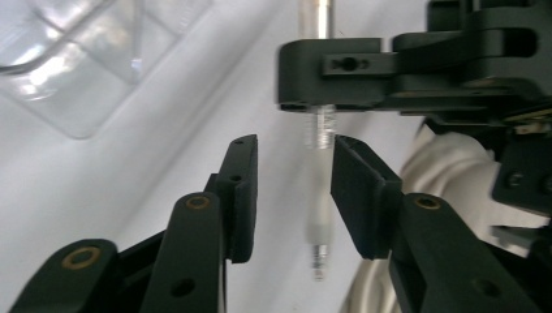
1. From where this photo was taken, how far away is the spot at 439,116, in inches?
~5.2 in.
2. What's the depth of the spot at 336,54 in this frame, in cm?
~8.8 cm.
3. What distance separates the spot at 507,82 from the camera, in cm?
~7.3 cm.
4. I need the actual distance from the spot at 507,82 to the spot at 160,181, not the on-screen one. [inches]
~6.4 in.
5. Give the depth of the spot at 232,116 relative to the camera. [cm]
~19.1 cm.
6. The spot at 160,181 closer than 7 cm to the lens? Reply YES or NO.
NO.
